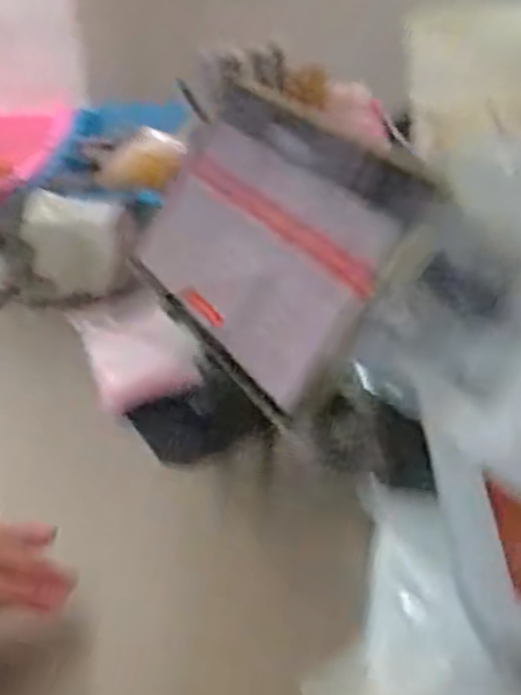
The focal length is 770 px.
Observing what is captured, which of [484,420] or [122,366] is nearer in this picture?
[484,420]

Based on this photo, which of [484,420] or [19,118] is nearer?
[484,420]

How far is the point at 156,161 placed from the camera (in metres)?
0.798

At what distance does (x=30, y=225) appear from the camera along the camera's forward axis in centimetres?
69.7

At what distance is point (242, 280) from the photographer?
535mm

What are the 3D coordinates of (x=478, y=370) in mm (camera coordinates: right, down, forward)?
(110, 12, 394)

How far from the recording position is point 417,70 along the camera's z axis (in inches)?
36.80

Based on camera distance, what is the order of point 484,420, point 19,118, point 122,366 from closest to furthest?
point 484,420
point 122,366
point 19,118

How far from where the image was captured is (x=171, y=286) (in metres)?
0.584

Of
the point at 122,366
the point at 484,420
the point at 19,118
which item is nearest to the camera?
the point at 484,420

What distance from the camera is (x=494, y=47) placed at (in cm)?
85.5

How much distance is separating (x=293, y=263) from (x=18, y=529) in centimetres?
23.8

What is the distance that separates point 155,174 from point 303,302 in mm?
359

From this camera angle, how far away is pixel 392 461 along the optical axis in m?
0.462

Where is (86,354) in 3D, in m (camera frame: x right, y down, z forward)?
(-0.144, 0.007, 0.623)

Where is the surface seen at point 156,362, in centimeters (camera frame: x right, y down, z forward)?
(-8.1, 1.2, 59.0)

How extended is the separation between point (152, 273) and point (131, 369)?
0.255 feet

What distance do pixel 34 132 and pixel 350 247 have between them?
2.431 ft

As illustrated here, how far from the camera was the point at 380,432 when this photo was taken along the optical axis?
46.1 centimetres

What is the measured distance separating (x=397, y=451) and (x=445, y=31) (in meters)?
0.613

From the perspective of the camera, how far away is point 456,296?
417 millimetres

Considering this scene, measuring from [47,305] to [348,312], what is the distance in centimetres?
35.5
